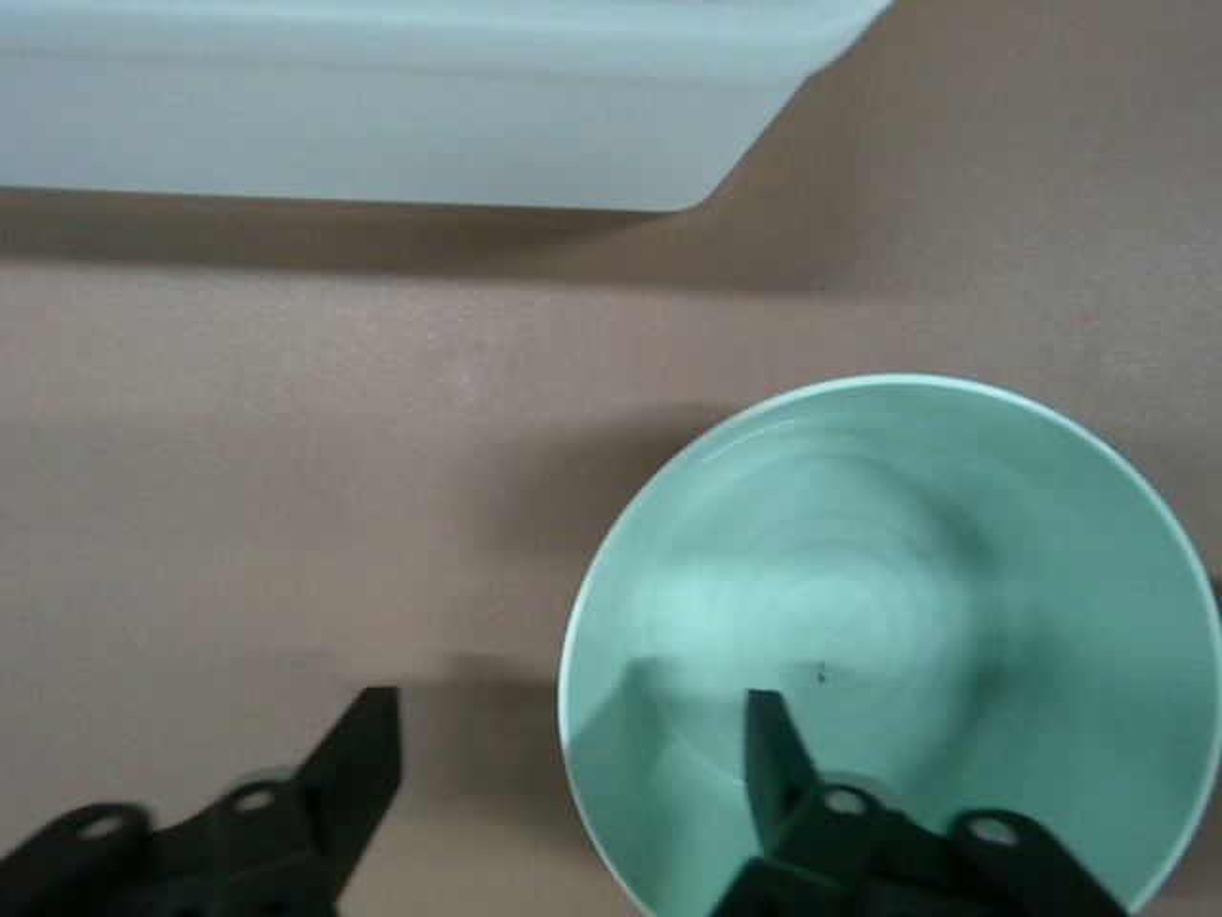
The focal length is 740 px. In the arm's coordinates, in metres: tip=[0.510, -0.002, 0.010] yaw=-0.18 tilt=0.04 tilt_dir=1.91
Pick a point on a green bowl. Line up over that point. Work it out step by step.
Green bowl: pixel (917, 595)
Going straight down, the gripper lands at: (570, 746)
Error right in the image ≈ 0.083 m
Error up in the image ≈ 0.029 m
Image right, in the arm's axes = (cos(yaw), sin(yaw)) = (cos(-0.18), sin(-0.18)) = (0.984, -0.179)
Image up, in the arm's axes = (-sin(yaw), cos(yaw)) = (0.179, 0.984)
Move = error right * image right + error up * image up = 0.083 * (0.984, -0.179) + 0.029 * (0.179, 0.984) = (0.087, 0.014) m
New position = tip + move = (0.510, -0.002) + (0.087, 0.014) = (0.597, 0.012) m
Distance to move = sqrt(0.087^2 + 0.014^2) = 0.088 m
Lined up to begin with (within 0.02 m)? 0.088 >= 0.02, so no
